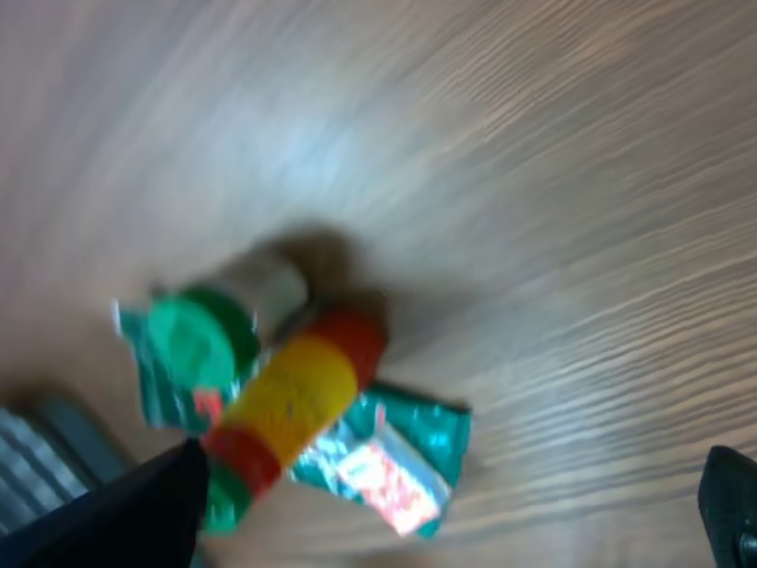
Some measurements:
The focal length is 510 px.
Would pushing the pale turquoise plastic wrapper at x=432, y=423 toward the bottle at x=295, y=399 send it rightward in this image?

no

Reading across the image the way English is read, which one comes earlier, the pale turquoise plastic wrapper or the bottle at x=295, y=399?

the bottle

